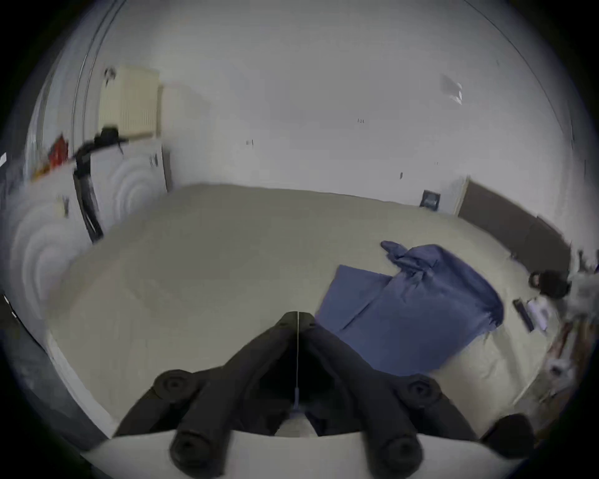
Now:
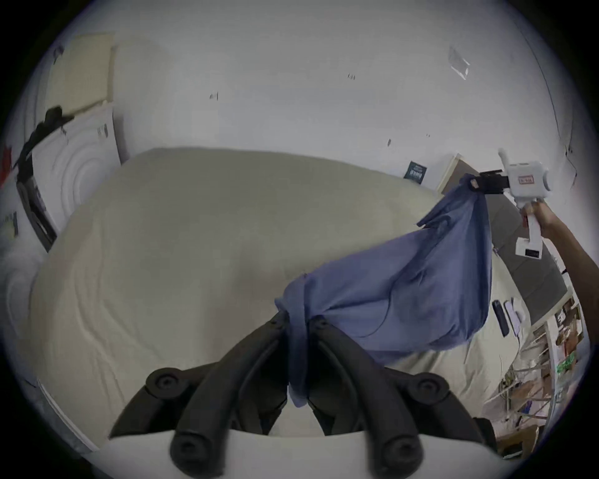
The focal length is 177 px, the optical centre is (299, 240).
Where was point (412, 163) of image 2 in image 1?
[425, 192]
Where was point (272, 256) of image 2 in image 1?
[297, 255]
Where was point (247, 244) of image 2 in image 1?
[278, 247]
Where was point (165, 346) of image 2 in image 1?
[200, 307]
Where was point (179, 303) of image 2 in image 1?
[220, 279]
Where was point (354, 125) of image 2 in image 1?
[368, 163]
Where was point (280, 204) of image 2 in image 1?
[305, 224]
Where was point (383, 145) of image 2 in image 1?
[396, 178]
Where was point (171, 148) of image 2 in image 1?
[213, 183]
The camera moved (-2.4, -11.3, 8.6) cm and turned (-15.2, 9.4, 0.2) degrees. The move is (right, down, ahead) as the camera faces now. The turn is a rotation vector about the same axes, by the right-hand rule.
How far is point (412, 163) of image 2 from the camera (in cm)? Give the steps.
Same point in image 1: (425, 192)
Lens distortion: too large to triangulate
Depth ≈ 94.9 cm
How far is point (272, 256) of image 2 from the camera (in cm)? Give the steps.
Same point in image 1: (297, 255)
Lens distortion: small
Corrected for the turn = (297, 255) rotated by (15.2, -9.4, -0.2) degrees = (267, 207)
Disparity in y = 207 - 256 = -49 px
Pixels from centre = 207 - 240 = -33 px
Depth = (focal length × move down - pixels from centre × move ahead) / disparity = (177 × (-11.3) - (-33) × 8.6) / (-49) = (-2000.1 - (-283.8)) / (-49) = -1716.3 / (-49) = 35.0 cm
